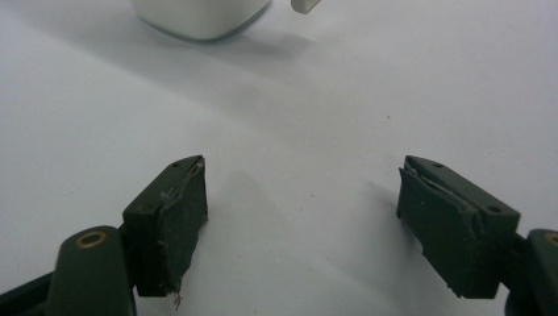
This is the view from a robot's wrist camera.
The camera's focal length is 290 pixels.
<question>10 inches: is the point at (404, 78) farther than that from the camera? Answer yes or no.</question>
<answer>no</answer>
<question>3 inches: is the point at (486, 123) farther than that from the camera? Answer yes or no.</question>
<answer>yes</answer>
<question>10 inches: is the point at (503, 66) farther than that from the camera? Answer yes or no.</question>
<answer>no</answer>
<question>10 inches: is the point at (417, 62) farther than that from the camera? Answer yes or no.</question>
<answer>no</answer>
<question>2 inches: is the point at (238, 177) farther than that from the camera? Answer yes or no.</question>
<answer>yes</answer>
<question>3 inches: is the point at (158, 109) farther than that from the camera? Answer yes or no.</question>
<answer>yes</answer>
